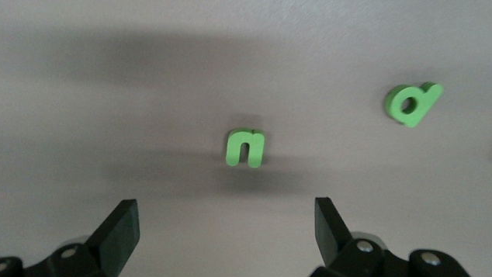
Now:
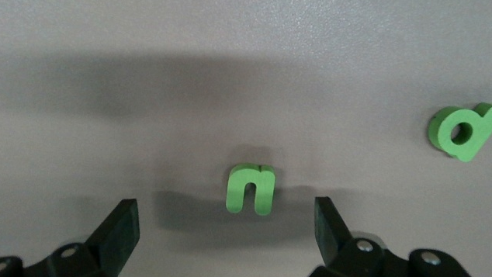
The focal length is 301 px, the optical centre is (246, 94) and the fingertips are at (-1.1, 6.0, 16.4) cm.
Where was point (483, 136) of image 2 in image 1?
[425, 108]
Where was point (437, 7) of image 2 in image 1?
[395, 5]
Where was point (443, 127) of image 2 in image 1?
[395, 100]
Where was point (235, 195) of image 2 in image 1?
[233, 152]
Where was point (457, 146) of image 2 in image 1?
[406, 115]
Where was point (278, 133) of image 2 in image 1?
[267, 104]
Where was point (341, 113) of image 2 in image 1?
[318, 89]
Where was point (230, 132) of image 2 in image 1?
[228, 103]
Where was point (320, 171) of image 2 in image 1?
[300, 135]
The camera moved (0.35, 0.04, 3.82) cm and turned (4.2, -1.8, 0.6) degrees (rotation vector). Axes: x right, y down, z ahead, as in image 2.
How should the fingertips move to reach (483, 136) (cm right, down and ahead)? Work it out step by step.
Match in image 1: (425, 108)
Lens distortion: small
With the camera's turn undone = (425, 108) rotated by (-4.2, 1.8, -0.6) degrees = (439, 129)
Disparity in x = 439 - 483 = -44 px
Pixels from centre = 439 - 246 = 193 px
Depth = (focal length * move right - pixels from centre * move ahead) / disparity = (301 * 0.35 - 193 * 3.82) / (-44) = (105.35 - 737.26) / (-44) = -631.91 / (-44) = 14.4 cm
Right of the camera = (x - centre x) * depth / focal length = (483 - 246) * 14.4 / 301 = 11.3 cm
Down from the camera = (y - centre y) * depth / focal length = (136 - 94) * 14.4 / 301 = 2.0 cm
From the fingertips = (right, down, depth) - fingertips = (11.3, 2.0, 14.4) - (-1.1, 6.0, 16.4) = (12.4, -4.0, -2.0) cm
Between the fingers? no
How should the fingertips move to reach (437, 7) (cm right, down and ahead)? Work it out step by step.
Match in image 1: (395, 5)
Lens distortion: small
With the camera's turn undone = (395, 5) rotated by (-4.2, 1.8, -0.6) degrees = (403, 26)
Disparity in x = 403 - 437 = -34 px
Pixels from centre = 403 - 246 = 157 px
Depth = (focal length * move right - pixels from centre * move ahead) / disparity = (301 * 0.35 - 157 * 3.82) / (-34) = (105.35 - 599.74) / (-34) = -494.39 / (-34) = 14.5 cm
Right of the camera: about 9.3 cm
Down from the camera: about -4.3 cm
From the fingertips = (right, down, depth) - fingertips = (9.3, -4.3, 14.5) - (-1.1, 6.0, 16.4) = (10.4, -10.3, -1.9) cm
Between the fingers? no
